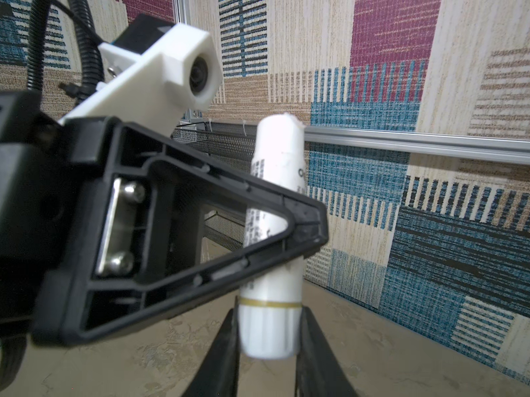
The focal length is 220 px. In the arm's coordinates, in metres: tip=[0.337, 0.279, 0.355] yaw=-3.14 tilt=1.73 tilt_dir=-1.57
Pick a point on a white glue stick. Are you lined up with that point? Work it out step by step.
White glue stick: pixel (278, 164)
Where the gripper would land if it went straight down: (266, 323)
Error right in the image ≈ 0.004 m
Error up in the image ≈ 0.018 m
Image right, in the arm's axes = (cos(yaw), sin(yaw)) = (cos(-3.14), sin(-3.14)) = (-1.000, -0.002)
Image up, in the arm's axes = (-sin(yaw), cos(yaw)) = (0.002, -1.000)
Move = error right * image right + error up * image up = 0.004 * (-1.000, -0.002) + 0.018 * (0.002, -1.000) = (-0.004, -0.018) m
New position = tip + move = (0.337, 0.279) + (-0.004, -0.018) = (0.333, 0.261) m
Distance to move = sqrt((-0.004)^2 + (-0.018)^2) = 0.018 m
Lined up (within 0.02 m)? 0.018 < 0.02, so yes
